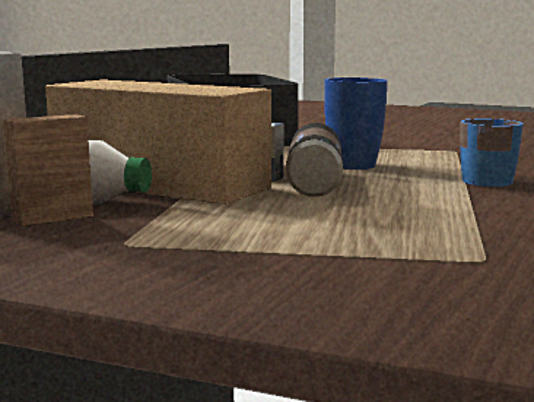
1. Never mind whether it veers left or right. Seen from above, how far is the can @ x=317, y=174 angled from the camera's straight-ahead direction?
4°
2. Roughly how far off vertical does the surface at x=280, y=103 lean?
0°
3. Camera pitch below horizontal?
12°
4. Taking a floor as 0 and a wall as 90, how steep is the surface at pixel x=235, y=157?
90°
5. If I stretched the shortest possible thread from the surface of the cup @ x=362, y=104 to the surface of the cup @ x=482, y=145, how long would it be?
9.3 centimetres
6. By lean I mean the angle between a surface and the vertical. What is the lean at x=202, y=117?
0°
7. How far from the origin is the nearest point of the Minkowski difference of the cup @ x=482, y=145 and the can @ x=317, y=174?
12.1 centimetres
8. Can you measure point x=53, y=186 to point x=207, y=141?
14.0 centimetres
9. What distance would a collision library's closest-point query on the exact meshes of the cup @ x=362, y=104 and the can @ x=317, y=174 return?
1.3 centimetres
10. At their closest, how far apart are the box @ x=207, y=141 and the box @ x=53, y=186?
7.8 centimetres
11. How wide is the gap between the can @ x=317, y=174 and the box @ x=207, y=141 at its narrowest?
1.5 centimetres
